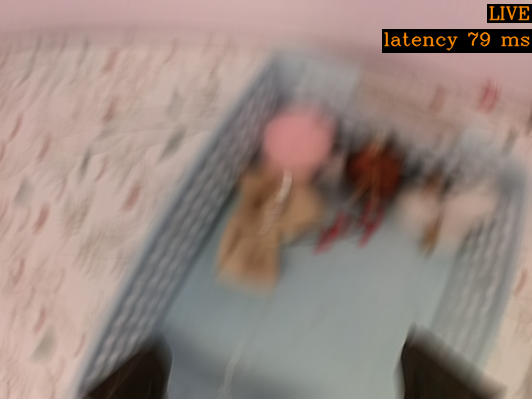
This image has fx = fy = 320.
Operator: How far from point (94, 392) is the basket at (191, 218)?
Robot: 14.8 centimetres
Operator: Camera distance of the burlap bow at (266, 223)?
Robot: 23.4 centimetres
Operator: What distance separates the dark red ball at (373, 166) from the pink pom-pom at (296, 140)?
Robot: 6.0 centimetres
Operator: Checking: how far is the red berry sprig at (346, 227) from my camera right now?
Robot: 24.6 centimetres
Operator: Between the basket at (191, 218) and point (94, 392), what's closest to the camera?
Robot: point (94, 392)
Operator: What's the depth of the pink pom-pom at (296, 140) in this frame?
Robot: 22.6 centimetres
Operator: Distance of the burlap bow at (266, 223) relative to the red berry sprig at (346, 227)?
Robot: 6.4 centimetres
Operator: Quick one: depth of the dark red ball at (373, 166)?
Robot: 22.5 centimetres
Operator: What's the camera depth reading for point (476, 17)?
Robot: 22.4 centimetres
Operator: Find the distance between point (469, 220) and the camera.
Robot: 20.8 centimetres
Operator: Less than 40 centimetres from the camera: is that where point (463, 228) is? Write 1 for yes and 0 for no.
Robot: 1
